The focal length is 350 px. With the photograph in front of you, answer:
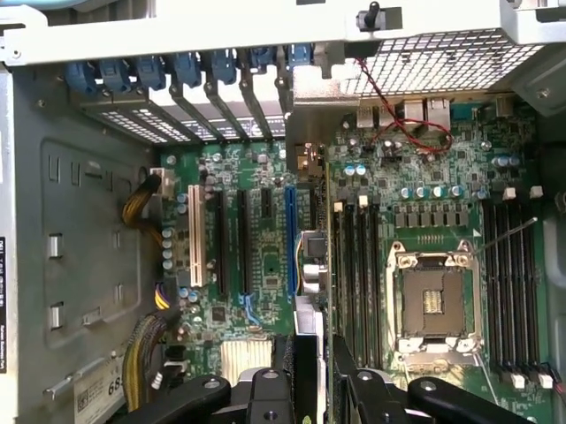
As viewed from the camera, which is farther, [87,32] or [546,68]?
[546,68]

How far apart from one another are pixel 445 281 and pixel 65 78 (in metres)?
0.303

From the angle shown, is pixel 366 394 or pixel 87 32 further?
pixel 87 32

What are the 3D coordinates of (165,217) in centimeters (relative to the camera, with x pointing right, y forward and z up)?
(-10.4, 31.0, -0.1)

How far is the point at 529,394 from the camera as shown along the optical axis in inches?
11.13

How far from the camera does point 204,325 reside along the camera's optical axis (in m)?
0.306

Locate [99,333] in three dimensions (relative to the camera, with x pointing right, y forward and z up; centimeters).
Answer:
(-12.1, 22.7, -7.7)

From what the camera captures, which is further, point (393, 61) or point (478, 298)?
point (478, 298)

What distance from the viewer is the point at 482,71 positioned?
0.223 meters

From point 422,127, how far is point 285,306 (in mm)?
186

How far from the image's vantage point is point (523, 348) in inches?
11.05

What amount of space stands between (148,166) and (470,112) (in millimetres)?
277

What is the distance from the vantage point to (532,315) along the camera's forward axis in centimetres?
28.0

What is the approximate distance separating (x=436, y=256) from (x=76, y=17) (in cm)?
40.5

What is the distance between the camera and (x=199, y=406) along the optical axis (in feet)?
0.275

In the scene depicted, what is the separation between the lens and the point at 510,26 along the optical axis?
15.3cm

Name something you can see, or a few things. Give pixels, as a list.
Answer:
- gpu (310, 264)

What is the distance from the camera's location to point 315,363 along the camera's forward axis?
0.116m
